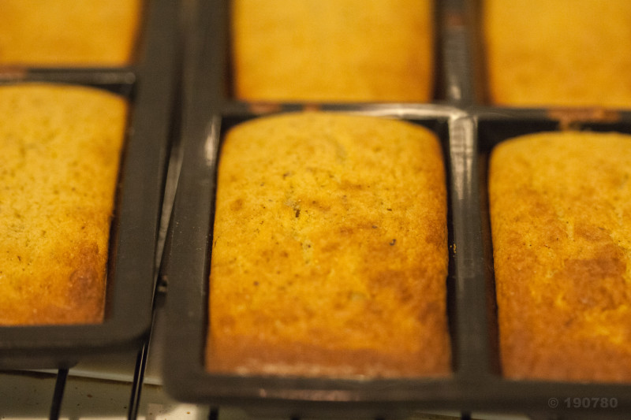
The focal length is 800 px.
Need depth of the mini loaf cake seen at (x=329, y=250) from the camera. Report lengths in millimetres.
Around 213 millimetres.
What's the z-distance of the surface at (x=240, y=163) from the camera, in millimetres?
Around 232 millimetres.
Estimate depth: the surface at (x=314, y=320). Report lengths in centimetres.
Around 20.4 centimetres.
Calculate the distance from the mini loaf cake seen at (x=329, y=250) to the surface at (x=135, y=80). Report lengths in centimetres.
Around 9.3 centimetres.
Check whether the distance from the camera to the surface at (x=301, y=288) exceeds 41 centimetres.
No.
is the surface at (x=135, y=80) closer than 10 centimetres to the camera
No.
